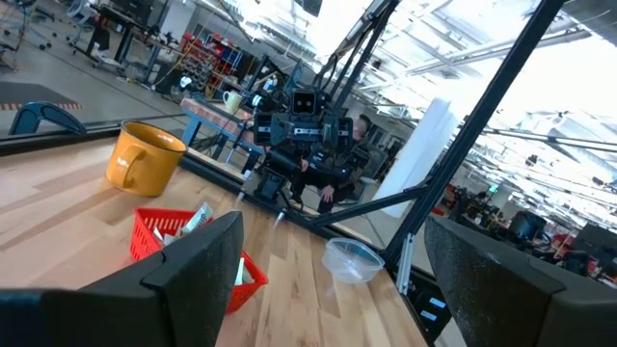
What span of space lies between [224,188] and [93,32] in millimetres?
4916

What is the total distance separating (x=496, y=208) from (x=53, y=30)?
21.279 ft

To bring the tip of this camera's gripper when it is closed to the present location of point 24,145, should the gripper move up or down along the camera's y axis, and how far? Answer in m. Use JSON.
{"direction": "up", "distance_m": 0.066}

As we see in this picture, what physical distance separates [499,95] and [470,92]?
4.268m

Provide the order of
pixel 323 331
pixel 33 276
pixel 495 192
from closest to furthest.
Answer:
pixel 33 276 < pixel 323 331 < pixel 495 192

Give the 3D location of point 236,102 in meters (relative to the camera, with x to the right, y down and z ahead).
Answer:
(-0.521, -0.520, 2.194)

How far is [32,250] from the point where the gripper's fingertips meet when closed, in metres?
0.362

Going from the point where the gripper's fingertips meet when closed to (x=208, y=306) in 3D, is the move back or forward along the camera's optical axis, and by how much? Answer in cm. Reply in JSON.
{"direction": "back", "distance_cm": 2.6}

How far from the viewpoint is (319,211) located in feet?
2.835

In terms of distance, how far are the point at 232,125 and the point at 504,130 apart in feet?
12.808

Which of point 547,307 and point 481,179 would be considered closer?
point 547,307

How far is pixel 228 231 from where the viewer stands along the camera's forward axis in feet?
0.316

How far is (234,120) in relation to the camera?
189.0cm

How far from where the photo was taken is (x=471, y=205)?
4.235 meters

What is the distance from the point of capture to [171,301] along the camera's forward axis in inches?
2.60

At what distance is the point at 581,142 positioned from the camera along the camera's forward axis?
3.821 meters

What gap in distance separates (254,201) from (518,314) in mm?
714

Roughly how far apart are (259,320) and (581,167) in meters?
5.041

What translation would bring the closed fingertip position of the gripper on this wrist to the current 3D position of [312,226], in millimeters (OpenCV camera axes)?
(-5, 107, 687)

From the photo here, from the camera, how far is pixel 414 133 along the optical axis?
3873 mm

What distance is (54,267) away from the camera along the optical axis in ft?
1.018

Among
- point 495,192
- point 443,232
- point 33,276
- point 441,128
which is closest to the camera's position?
point 443,232

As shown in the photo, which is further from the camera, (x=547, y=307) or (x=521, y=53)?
(x=521, y=53)

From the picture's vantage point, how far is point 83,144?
57.5 centimetres

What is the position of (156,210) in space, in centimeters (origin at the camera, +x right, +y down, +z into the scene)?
(-19.4, 4.3, 39.1)

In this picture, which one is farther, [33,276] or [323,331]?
[323,331]

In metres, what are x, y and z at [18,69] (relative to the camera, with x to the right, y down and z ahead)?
(-2.865, -1.048, 3.038)
